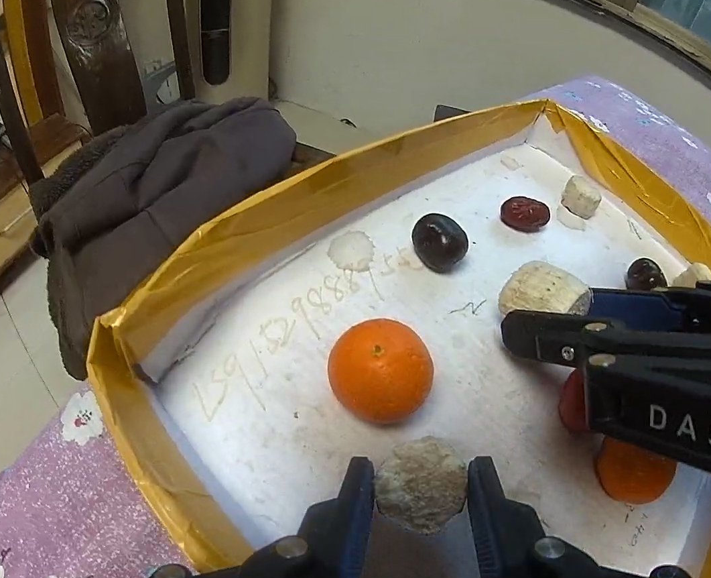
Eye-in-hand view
Which object, the surface at [660, 236] or the yellow-rimmed white tray at [170, 296], has more distance to the camera?
Answer:
The surface at [660, 236].
Which is the closer of the two, the grey coat at [157, 169] or the big orange at [380, 370]?
Answer:
The big orange.
For the surface at [163, 419] and the surface at [574, 283], whose distance to the camera is larger?
Answer:
The surface at [574, 283].
I want the one farther from the camera, the surface at [265, 386] or the surface at [620, 195].
Answer:
The surface at [620, 195].
Camera-to-surface at [208, 456] range in cm?
Answer:
Approximately 12.5 cm.
Work out how far the surface at [319, 576] is from the camera's viewpoint. Report lengths in cm.
Answer:
Approximately 6.4 cm.
